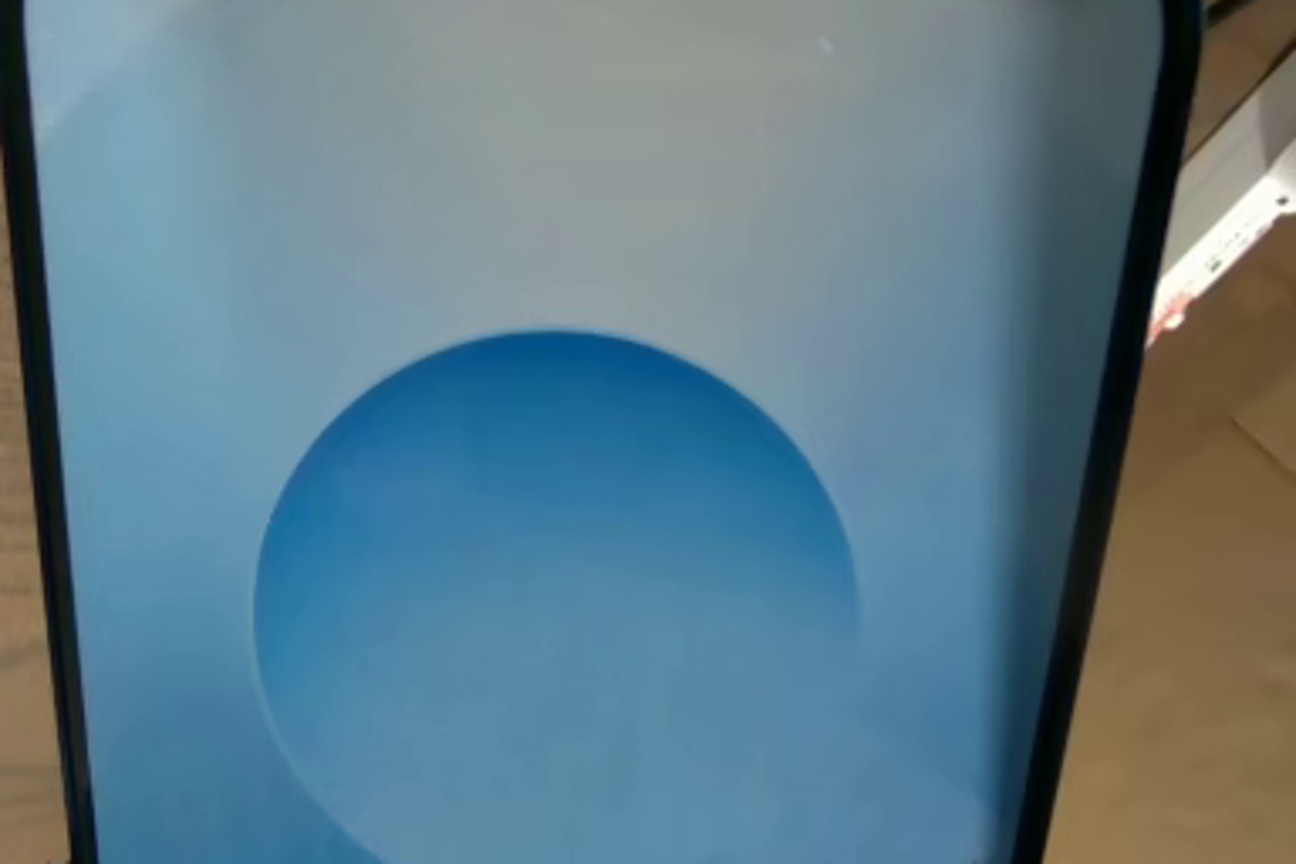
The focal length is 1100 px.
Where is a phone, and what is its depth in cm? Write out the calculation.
Position in the image: (582, 302)
Endpoints: (48, 590), (1091, 590)
Apparent span = 1091 - 48 = 1043 px
Real span ≈ 7.3 cm
Distance = focal length · real span / apparent span = 1100 · 7.3 / 1043 = 7.7 cm
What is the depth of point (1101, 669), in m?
0.82
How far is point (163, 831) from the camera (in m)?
0.08
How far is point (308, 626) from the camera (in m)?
0.08
